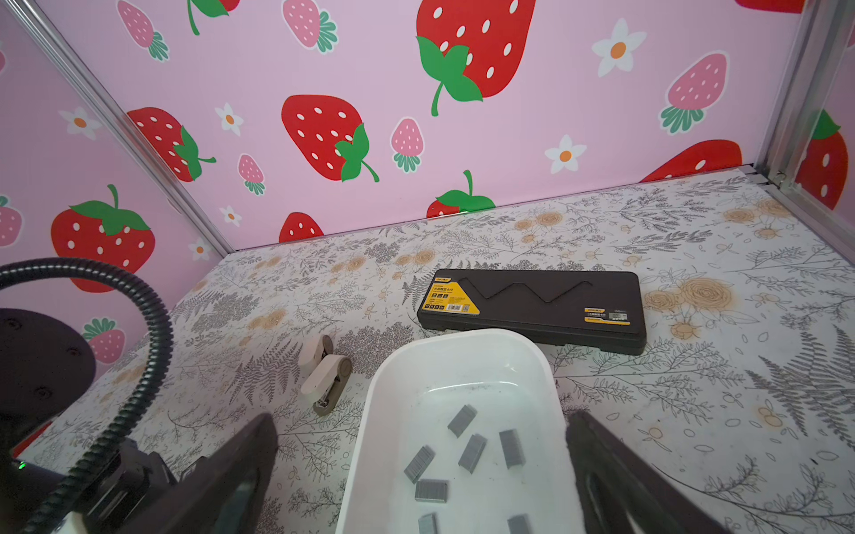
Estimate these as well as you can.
Of the black case at 559,306 and the white tray at 485,370, the object with the larger distance to the gripper's fingertips is the black case.
Direction to move the gripper sideways, away from the stapler: right.
